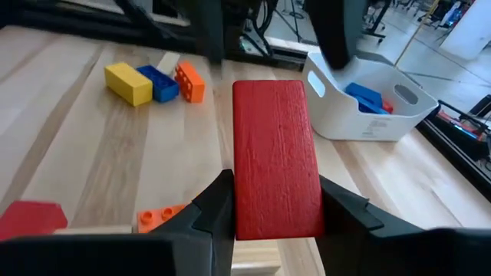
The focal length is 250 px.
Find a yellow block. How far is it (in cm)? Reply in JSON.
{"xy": [126, 81], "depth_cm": 31.4}
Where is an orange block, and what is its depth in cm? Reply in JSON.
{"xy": [189, 80], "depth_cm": 35.2}
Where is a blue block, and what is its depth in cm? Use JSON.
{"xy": [166, 87], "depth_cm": 34.6}
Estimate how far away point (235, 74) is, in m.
0.470
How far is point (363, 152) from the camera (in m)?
0.385
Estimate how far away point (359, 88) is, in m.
0.468
